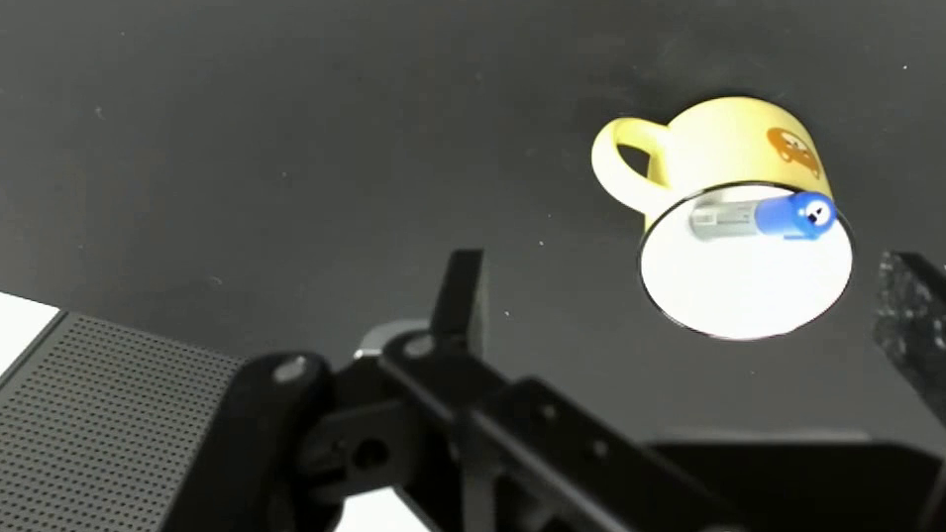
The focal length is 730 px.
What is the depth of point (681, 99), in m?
0.380
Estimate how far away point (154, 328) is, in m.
0.550
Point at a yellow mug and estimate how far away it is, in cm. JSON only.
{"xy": [732, 142], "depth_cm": 34.4}
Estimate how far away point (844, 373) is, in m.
0.494
